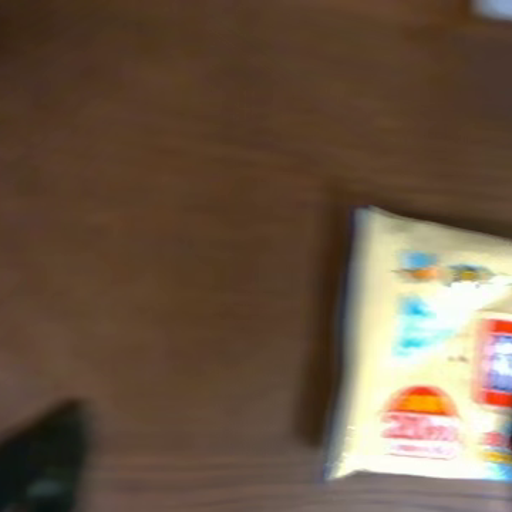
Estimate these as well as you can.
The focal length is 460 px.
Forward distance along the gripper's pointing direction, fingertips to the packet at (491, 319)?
In the gripper's forward direction, the gap from the tips to the packet at (491, 319) measures 11.9 centimetres.
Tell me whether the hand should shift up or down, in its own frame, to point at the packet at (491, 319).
In gripper coordinates, the vertical direction toward the packet at (491, 319) is down.
